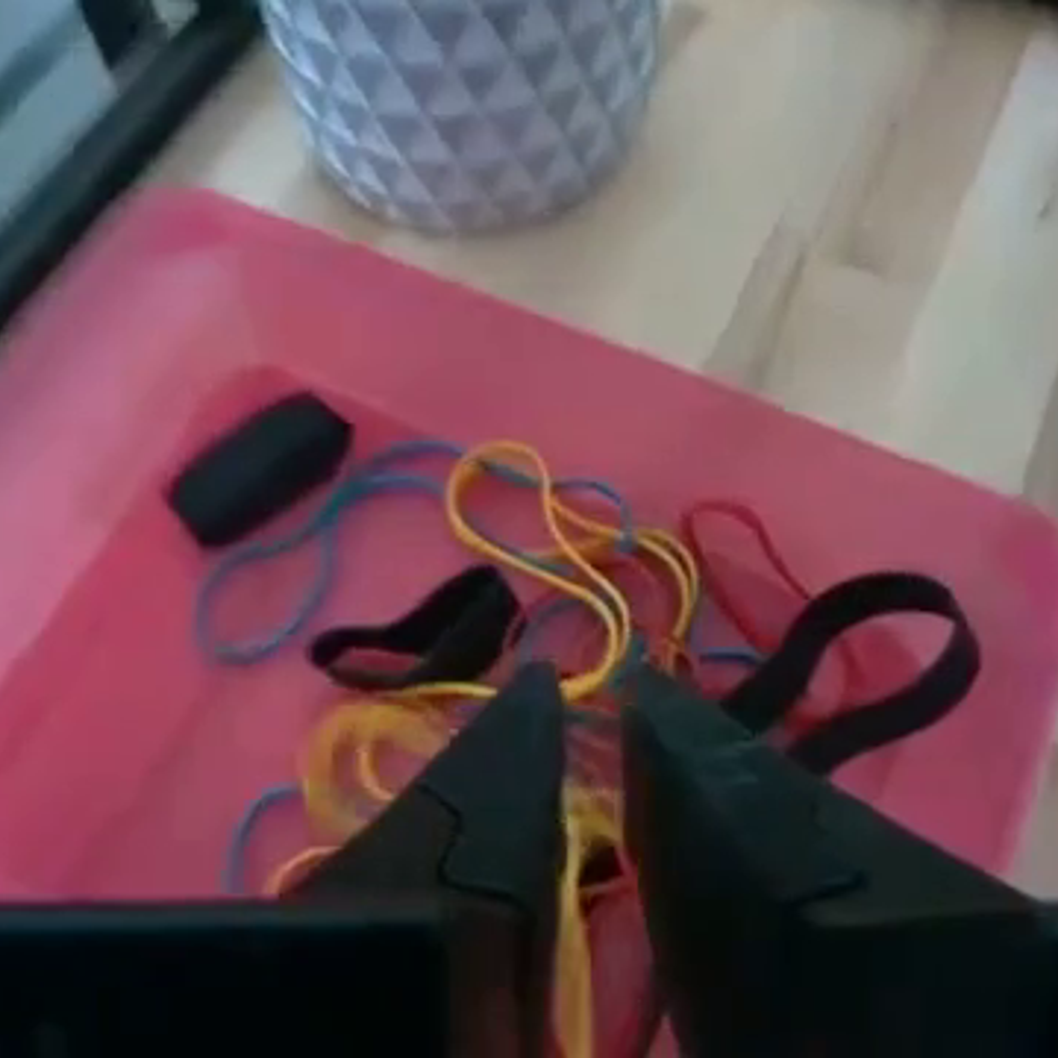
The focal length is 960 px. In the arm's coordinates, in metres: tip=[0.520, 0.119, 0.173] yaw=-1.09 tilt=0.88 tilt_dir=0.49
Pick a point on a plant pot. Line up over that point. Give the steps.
Plant pot: at (468, 98)
Where the gripper would land: (559, 916)
Offset right in the picture ≈ -0.021 m
Offset up in the picture ≈ 0.207 m
Picture right, in the arm's axes = (cos(yaw), sin(yaw)) = (cos(-1.09), sin(-1.09)) = (0.462, -0.887)
Picture up, in the arm's axes = (-sin(yaw), cos(yaw)) = (0.887, 0.462)
Move = offset right * picture right + offset up * picture up = -0.021 * (0.462, -0.887) + 0.207 * (0.887, 0.462) = (0.174, 0.114) m
New position = tip + move = (0.520, 0.119) + (0.174, 0.114) = (0.694, 0.233) m
Distance to move = sqrt(0.174^2 + 0.114^2) = 0.208 m
Already lined up (within 0.02 m)? 0.208 >= 0.02, so no
